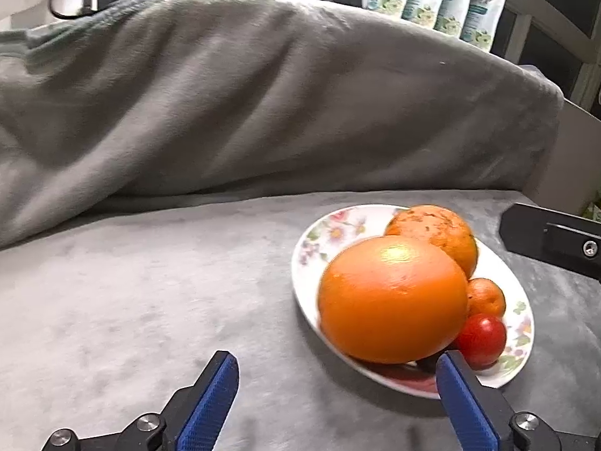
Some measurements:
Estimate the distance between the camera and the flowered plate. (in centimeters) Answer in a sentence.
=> The depth is 25.1 centimeters.
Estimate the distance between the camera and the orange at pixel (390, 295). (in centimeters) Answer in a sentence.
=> The depth is 14.3 centimeters.
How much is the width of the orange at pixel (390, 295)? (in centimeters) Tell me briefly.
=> 7.2 centimeters, roughly.
